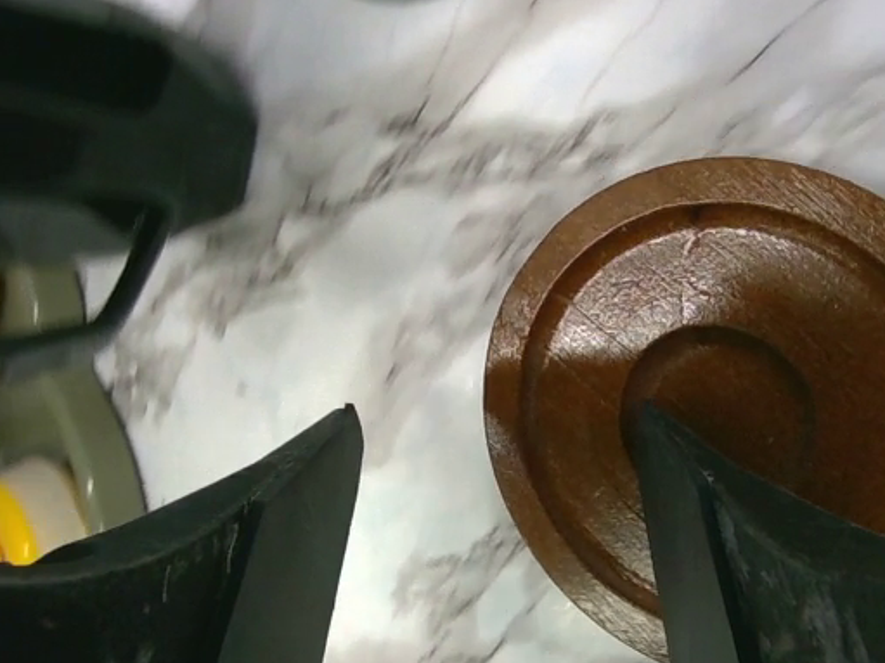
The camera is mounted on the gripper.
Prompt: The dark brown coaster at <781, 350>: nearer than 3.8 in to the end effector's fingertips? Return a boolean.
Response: true

